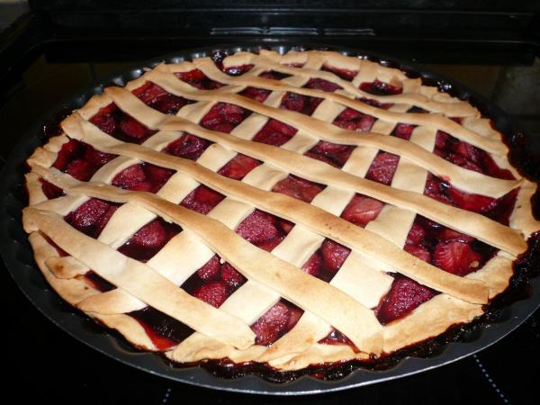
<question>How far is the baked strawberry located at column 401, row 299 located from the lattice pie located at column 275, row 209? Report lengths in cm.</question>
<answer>Approx. 8.0 centimeters.</answer>
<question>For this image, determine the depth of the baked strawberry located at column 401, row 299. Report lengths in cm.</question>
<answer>Approx. 34.6 centimeters.</answer>
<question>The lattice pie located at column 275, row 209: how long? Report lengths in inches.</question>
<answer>Approx. 10.9 inches.</answer>
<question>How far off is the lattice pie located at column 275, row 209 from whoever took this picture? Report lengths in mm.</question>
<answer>Approx. 365 millimeters.</answer>
